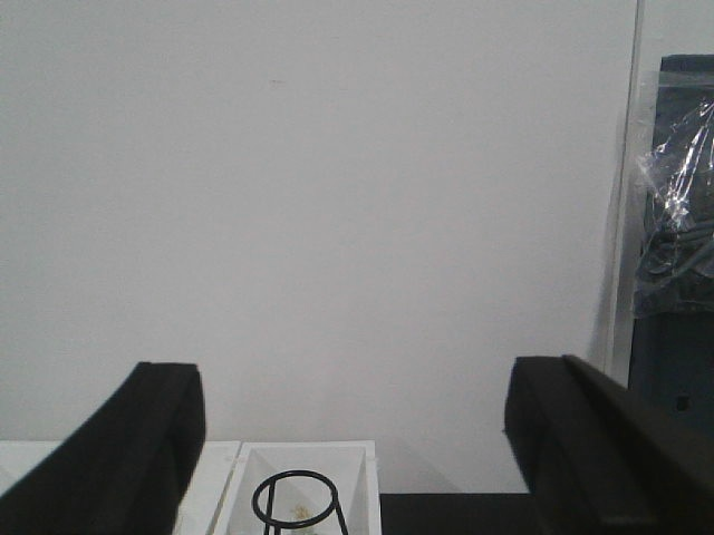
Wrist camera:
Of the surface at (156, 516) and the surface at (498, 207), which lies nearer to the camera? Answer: The surface at (156, 516).
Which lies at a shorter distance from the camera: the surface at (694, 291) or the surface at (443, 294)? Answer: The surface at (694, 291).
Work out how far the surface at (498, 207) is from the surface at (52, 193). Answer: 53.5 cm.
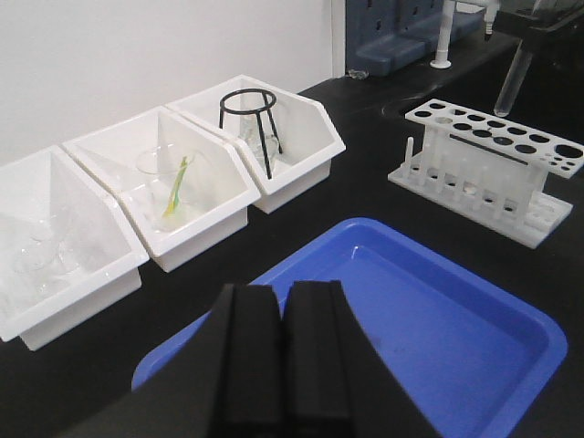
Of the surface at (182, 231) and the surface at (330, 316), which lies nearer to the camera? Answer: The surface at (330, 316).
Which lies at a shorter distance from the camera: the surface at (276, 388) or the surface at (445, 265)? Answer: The surface at (276, 388).
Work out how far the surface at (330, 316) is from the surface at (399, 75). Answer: 96.1 cm.
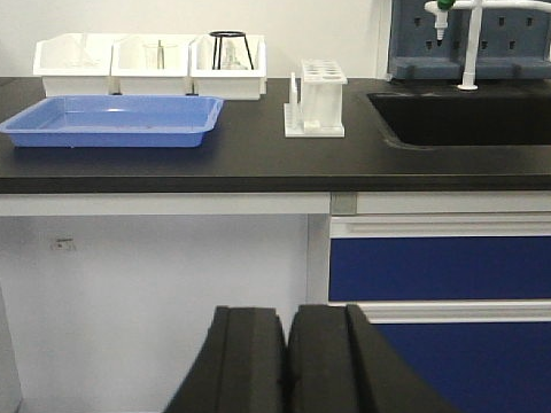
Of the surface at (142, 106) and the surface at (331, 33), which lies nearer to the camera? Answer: The surface at (142, 106).
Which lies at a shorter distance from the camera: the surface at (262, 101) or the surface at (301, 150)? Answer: The surface at (301, 150).
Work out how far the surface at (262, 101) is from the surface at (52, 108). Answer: 40.6 cm.
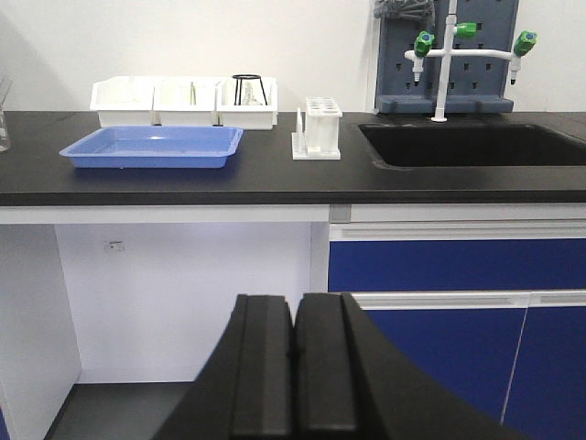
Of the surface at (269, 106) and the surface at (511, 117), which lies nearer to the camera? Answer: The surface at (269, 106).
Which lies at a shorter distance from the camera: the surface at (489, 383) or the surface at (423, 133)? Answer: The surface at (489, 383).
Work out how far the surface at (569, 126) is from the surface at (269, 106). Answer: 81.5 cm.
